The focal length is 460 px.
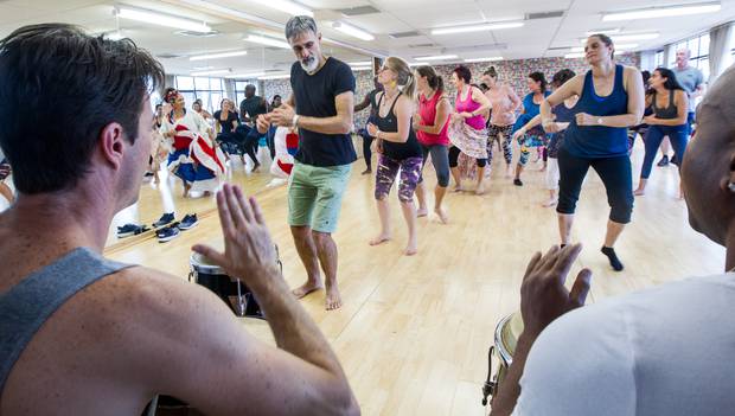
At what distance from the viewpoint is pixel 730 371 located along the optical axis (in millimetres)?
463

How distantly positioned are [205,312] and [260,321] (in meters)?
0.94

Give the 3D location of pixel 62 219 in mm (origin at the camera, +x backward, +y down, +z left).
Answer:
(-729, 19, 486)

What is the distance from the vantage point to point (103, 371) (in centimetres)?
60

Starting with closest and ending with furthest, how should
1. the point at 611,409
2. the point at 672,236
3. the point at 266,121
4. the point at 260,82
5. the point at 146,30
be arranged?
1. the point at 611,409
2. the point at 266,121
3. the point at 672,236
4. the point at 146,30
5. the point at 260,82

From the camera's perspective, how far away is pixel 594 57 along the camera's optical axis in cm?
275

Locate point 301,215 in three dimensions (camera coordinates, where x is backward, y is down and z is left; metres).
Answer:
(-2.72, 0.04, 0.39)

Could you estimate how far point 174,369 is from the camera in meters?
0.62

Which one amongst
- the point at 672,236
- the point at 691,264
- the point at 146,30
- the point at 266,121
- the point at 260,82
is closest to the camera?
the point at 266,121

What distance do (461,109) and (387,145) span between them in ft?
7.24

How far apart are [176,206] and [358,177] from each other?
9.56 feet

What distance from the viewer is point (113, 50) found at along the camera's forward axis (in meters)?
0.78

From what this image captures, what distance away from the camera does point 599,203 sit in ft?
16.7

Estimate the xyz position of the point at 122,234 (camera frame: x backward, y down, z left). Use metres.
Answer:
(-4.31, 0.25, 2.31)

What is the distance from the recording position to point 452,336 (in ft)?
7.73

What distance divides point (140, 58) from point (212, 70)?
5890 millimetres

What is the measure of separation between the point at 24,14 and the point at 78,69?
4.51 m

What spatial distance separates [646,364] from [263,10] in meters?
6.91

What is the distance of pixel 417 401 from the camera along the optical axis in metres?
1.86

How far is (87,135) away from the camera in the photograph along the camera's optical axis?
733 millimetres

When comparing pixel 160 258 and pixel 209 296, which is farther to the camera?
pixel 160 258

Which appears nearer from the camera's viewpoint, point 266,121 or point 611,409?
point 611,409

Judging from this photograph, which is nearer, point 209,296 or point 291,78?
point 209,296
